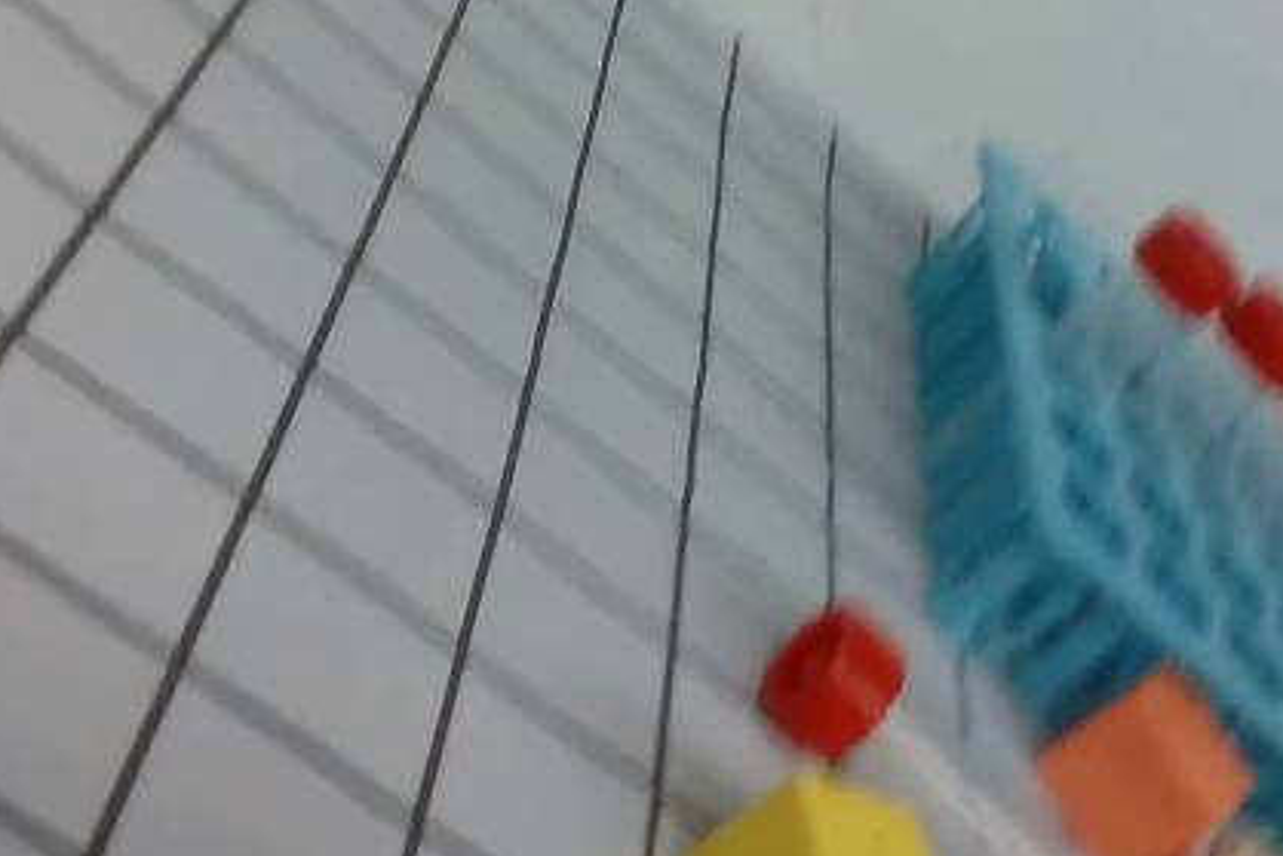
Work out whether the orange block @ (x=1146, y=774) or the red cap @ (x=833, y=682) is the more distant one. orange block
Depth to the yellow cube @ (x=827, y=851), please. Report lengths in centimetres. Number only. 32.3
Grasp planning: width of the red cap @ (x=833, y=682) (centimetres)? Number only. 3.0
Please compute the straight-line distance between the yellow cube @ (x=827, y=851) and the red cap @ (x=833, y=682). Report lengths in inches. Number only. 2.7
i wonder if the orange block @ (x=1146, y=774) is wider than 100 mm No.
